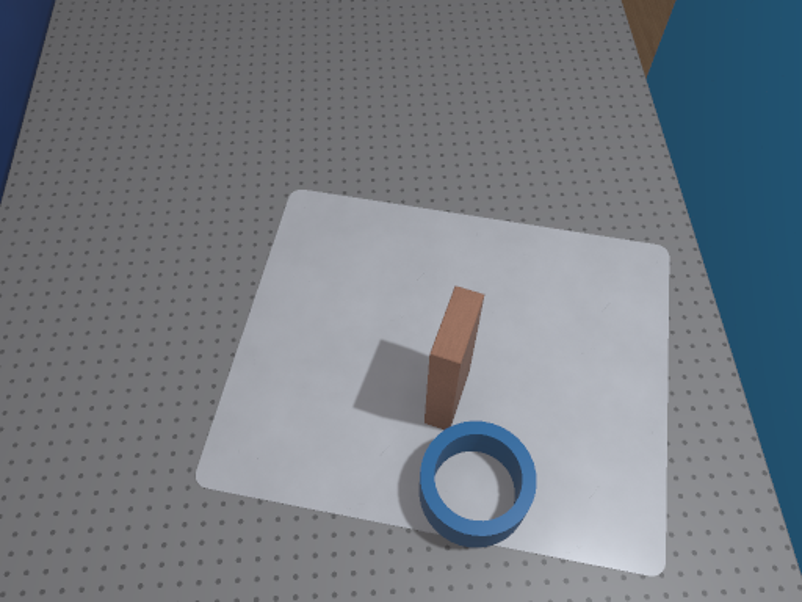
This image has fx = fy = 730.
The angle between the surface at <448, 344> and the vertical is 90°.
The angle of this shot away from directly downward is 30°.
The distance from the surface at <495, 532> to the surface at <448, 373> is 140 millimetres.
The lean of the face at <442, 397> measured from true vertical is 0°.
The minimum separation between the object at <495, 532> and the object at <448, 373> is 10 millimetres.
